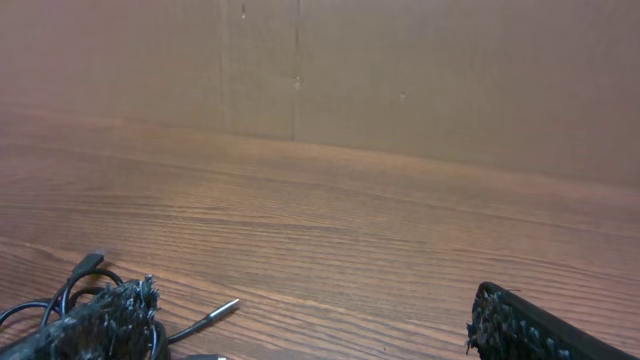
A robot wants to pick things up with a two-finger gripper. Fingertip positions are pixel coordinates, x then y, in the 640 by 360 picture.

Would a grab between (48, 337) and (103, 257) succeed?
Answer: Yes

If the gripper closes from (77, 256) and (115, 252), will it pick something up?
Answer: No

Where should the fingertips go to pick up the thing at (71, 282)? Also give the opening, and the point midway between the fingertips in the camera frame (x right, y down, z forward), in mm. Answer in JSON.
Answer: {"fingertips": [[59, 335], [113, 258]], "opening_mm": 87, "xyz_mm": [-208, 104, 295]}

